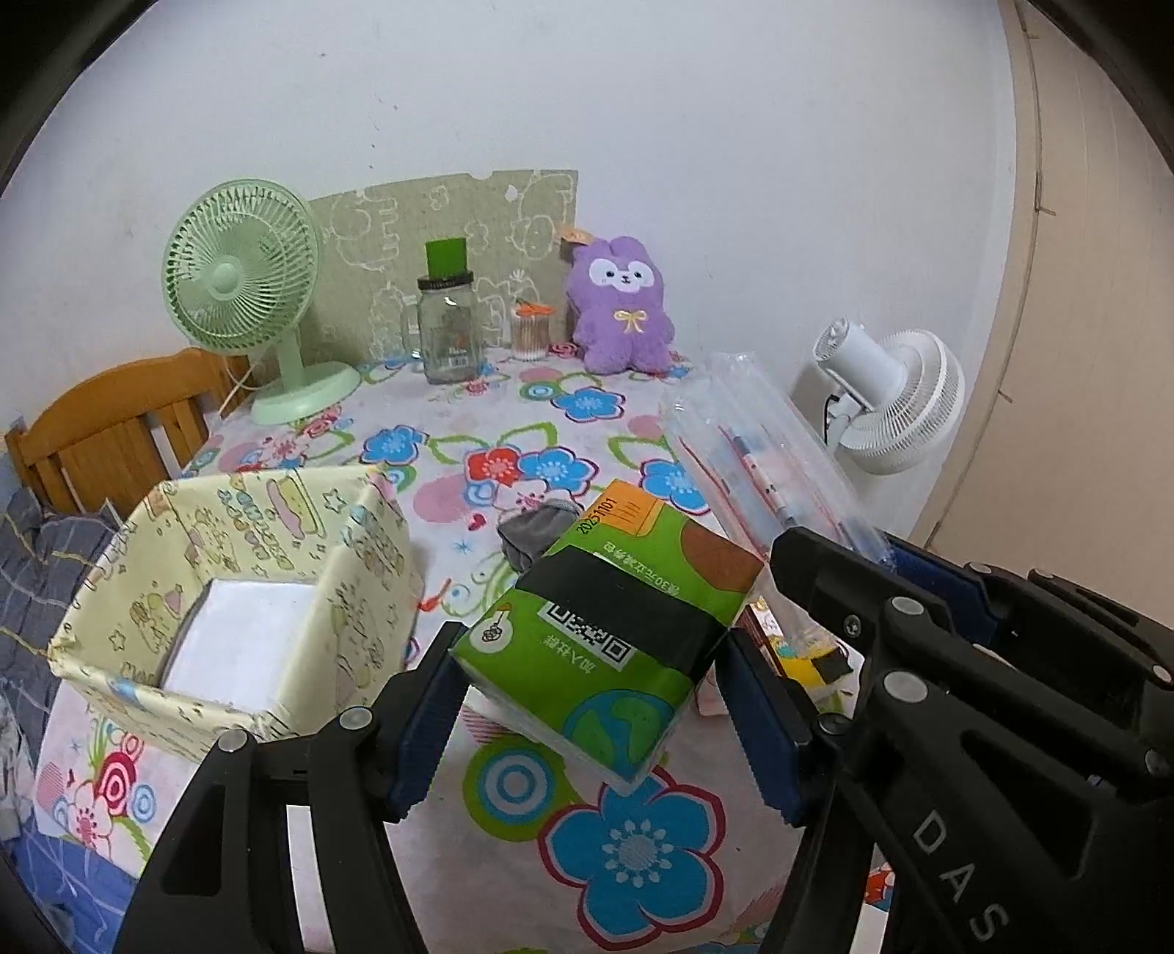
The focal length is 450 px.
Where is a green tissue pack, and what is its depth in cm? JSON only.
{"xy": [610, 632], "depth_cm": 10.1}
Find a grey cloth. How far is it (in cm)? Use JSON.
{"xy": [533, 533], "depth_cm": 27.7}
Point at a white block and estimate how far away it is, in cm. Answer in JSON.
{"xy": [243, 639], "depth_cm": 22.5}
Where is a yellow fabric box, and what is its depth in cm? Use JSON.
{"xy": [243, 588], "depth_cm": 25.3}
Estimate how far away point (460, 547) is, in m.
0.32
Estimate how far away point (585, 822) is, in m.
0.17
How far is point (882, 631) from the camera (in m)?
0.07
